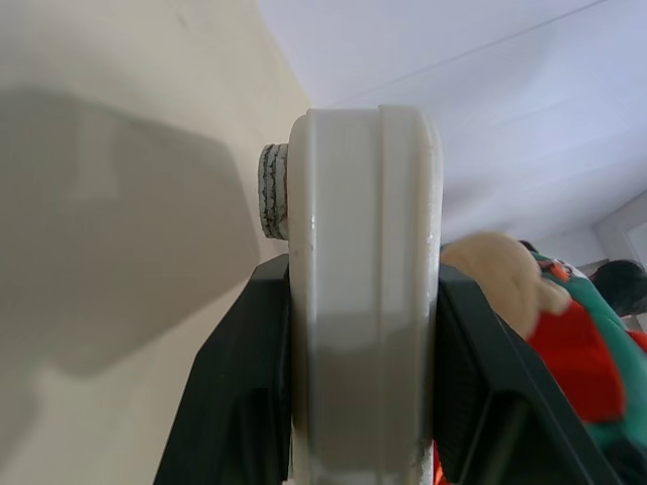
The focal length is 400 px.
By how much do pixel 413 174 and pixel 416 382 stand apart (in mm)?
36

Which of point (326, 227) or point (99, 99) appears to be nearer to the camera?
point (326, 227)

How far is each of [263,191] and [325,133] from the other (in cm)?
2.0

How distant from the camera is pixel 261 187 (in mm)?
83

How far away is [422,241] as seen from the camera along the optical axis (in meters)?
0.068

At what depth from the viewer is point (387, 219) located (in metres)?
0.068

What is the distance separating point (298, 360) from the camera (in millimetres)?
70

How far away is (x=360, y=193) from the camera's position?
0.069 metres

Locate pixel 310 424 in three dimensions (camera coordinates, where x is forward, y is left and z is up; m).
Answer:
(0.070, 0.002, -0.032)

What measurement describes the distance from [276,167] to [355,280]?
0.096ft

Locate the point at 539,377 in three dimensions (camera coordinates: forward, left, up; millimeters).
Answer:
(59, -33, -20)

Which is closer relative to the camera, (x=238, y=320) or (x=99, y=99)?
(x=238, y=320)

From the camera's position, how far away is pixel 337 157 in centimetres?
6.9

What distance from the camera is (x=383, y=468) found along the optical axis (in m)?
0.072

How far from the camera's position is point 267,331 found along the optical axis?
0.205ft

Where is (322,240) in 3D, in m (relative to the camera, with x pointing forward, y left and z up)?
(0.069, 0.000, 0.001)

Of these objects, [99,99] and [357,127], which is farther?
[99,99]

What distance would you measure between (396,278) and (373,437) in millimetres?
29

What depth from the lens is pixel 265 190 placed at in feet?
0.270

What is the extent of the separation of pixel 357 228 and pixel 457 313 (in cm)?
2.2

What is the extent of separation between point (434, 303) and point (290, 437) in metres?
0.035
